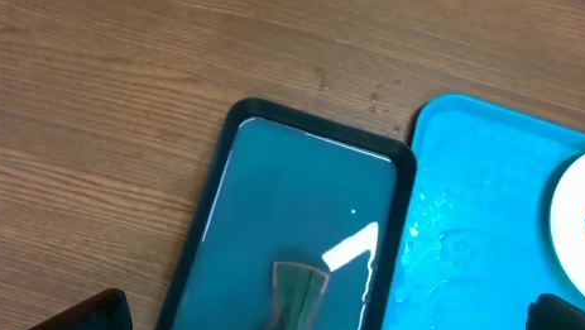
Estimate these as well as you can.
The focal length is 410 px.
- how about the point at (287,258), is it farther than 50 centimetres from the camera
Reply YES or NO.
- NO.
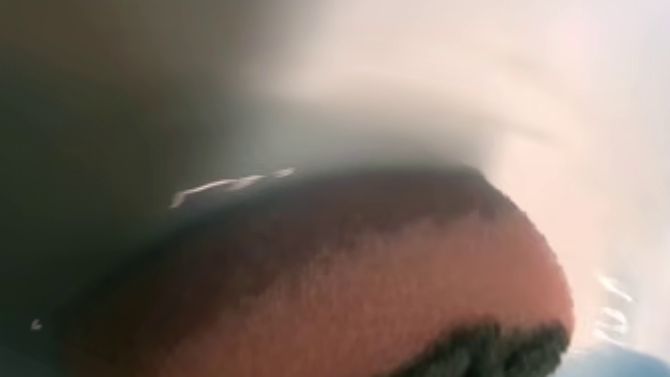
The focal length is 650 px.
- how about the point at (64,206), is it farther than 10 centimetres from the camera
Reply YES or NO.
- NO.
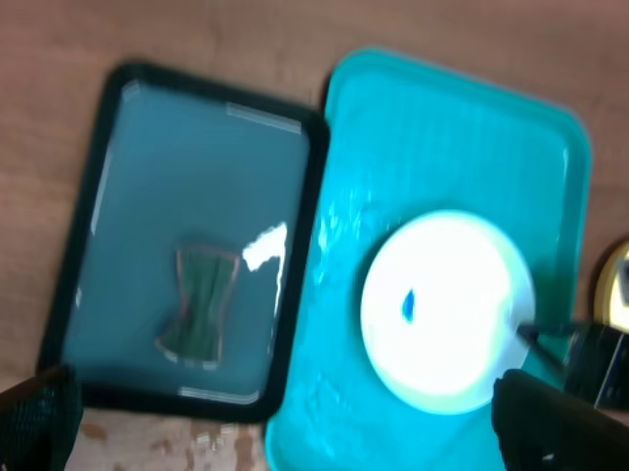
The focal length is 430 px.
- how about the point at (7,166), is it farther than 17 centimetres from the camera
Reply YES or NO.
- YES.
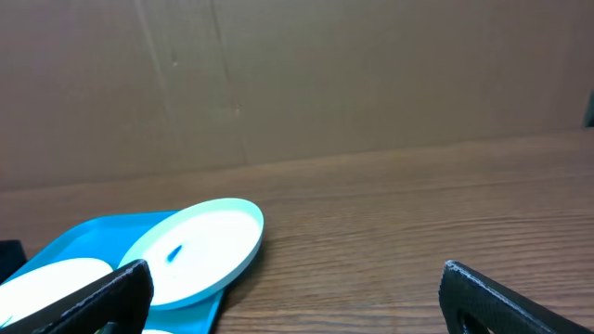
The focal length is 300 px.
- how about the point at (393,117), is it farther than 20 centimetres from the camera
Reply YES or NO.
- YES.
